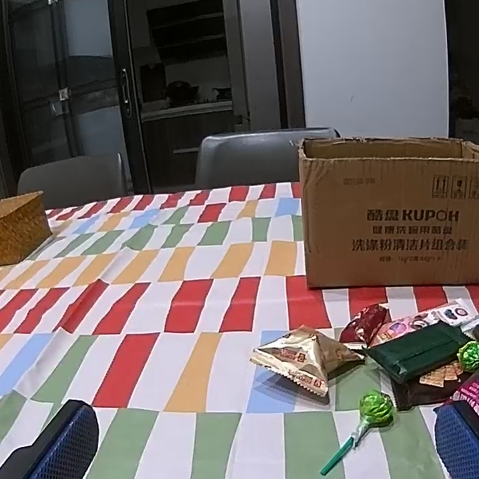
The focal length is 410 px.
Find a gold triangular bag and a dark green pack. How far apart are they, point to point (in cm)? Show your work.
Gold triangular bag: pixel (306, 358), depth ≈ 31.4 cm
Dark green pack: pixel (418, 352), depth ≈ 31.3 cm
Gap across the image ≈ 9.3 cm
Depth gap = 31.4 - 31.3 = 0.1 cm
Distance = sqrt(gap across the image^2 + depth gap^2) = sqrt(9.3^2 + 0.1^2) = 9.3 cm
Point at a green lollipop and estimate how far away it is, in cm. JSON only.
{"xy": [370, 414], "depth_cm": 27.7}
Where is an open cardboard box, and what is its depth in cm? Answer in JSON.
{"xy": [402, 213], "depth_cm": 40.9}
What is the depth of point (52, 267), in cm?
60.3
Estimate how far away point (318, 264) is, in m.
0.450
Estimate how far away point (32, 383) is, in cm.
34.8
